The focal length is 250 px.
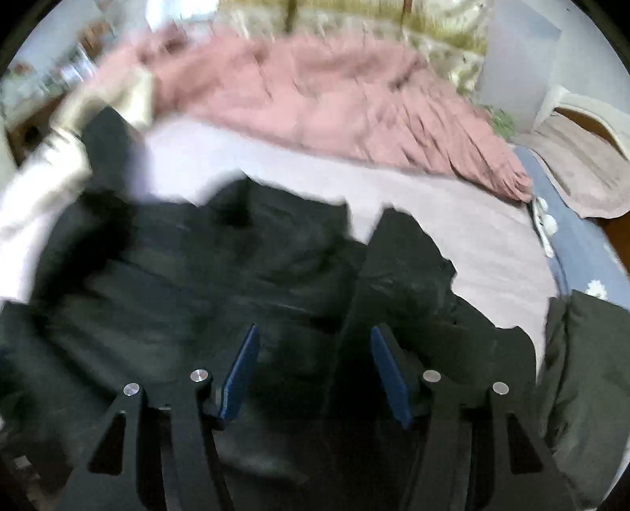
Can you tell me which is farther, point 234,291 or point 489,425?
point 234,291

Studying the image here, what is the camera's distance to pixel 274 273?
7.69 inches

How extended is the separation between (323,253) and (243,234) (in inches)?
3.17

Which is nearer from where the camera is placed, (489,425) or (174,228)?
(489,425)

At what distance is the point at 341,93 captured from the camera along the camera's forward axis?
15.23 inches

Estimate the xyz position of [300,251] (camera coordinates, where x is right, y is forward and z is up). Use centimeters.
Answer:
(-1.1, 19.9, 0.3)

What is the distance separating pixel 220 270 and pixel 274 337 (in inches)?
3.03

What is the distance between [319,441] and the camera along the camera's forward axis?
0.389 feet

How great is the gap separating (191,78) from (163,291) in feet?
1.853

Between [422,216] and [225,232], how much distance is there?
0.255 m

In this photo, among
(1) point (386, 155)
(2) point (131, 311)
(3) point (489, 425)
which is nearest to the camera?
(3) point (489, 425)

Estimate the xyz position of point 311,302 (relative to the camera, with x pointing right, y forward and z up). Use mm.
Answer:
(-3, 187, -36)

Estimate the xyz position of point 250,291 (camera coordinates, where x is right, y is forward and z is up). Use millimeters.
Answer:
(-52, 190, -29)

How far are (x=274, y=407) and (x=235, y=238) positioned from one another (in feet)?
0.499

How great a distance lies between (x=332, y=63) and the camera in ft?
1.449

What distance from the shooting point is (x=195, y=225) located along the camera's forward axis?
229mm

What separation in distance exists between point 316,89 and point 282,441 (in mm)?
563

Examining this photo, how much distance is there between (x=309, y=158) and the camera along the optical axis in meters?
0.373

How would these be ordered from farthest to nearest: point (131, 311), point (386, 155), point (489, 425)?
point (386, 155), point (131, 311), point (489, 425)

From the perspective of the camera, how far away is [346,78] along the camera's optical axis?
440 millimetres

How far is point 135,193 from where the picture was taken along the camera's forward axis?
0.290 m

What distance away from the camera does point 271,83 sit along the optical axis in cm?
44.0

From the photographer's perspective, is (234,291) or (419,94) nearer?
(234,291)
